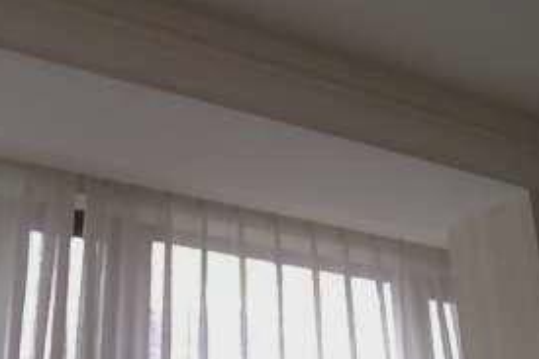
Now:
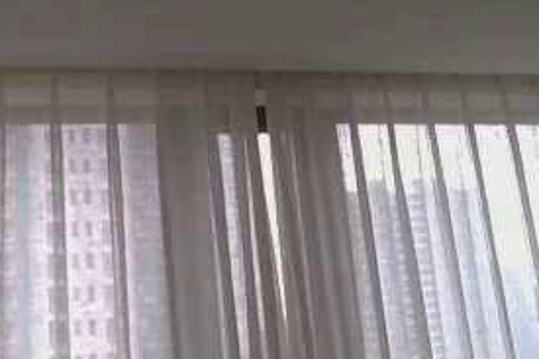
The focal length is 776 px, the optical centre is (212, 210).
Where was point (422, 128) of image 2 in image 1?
[234, 258]
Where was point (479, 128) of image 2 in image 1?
[286, 267]
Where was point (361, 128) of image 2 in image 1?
[176, 248]
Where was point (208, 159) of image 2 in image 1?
[16, 254]
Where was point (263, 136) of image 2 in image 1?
[77, 240]
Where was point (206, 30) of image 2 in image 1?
[38, 123]
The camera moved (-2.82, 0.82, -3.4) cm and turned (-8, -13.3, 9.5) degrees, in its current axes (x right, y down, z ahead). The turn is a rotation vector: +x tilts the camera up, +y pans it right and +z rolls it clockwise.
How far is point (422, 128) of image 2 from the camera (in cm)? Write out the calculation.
Same point in image 1: (234, 258)
Lens distortion: small
Corrected for the turn = (234, 258) rotated by (8, 13.3, -9.5) degrees = (417, 129)
Parallax in x = 417 - 422 = -5 px, too small to triangulate
Estimated depth: about 305.3 cm
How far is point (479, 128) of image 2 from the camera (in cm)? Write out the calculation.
Same point in image 1: (286, 267)
Lens distortion: small
Corrected for the turn = (286, 267) rotated by (8, 13.3, -9.5) degrees = (475, 129)
Parallax in x = 475 - 479 = -4 px, too small to triangulate
Estimated depth: about 309.7 cm
